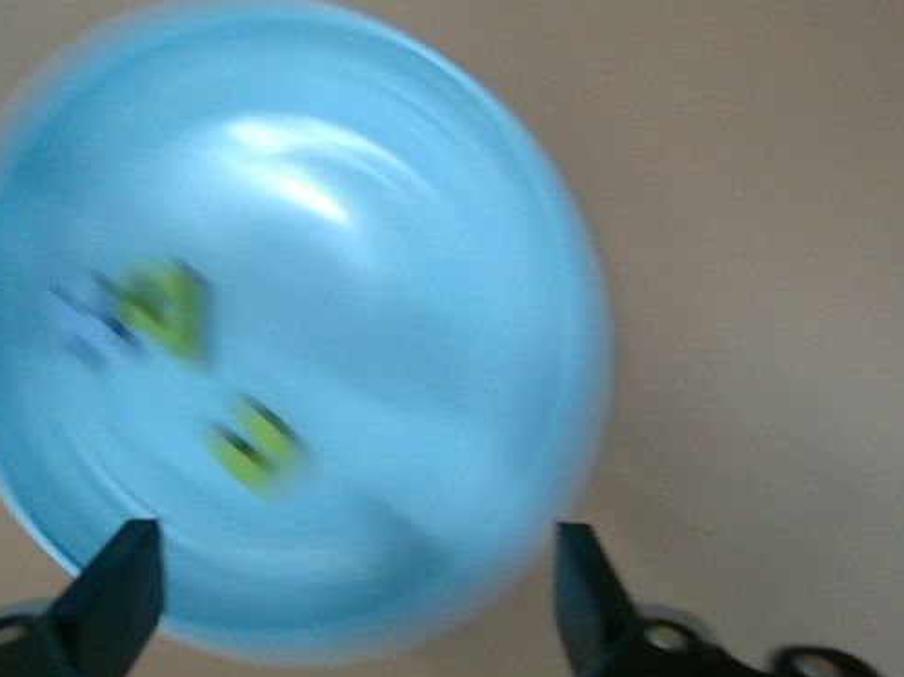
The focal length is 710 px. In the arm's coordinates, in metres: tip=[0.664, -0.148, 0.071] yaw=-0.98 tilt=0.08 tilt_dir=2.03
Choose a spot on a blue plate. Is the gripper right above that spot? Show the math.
Blue plate: pixel (277, 328)
Where the gripper would land: (389, 469)
Offset right in the image ≈ -0.037 m
Offset up in the image ≈ 0.048 m
Image right, in the arm's axes = (cos(yaw), sin(yaw)) = (cos(-0.98), sin(-0.98)) = (0.557, -0.830)
Image up, in the arm's axes = (-sin(yaw), cos(yaw)) = (0.830, 0.557)
Move = offset right × image right + offset up × image up = -0.037 × (0.557, -0.830) + 0.048 × (0.830, 0.557) = (0.019, 0.057) m
Goal = tip + move = (0.664, -0.148) + (0.019, 0.057) = (0.683, -0.091) m
Distance to move = √(0.019² + 0.057²) = 0.060 m
Lined up (within 0.02 m)? 0.060 ≥ 0.02, so no
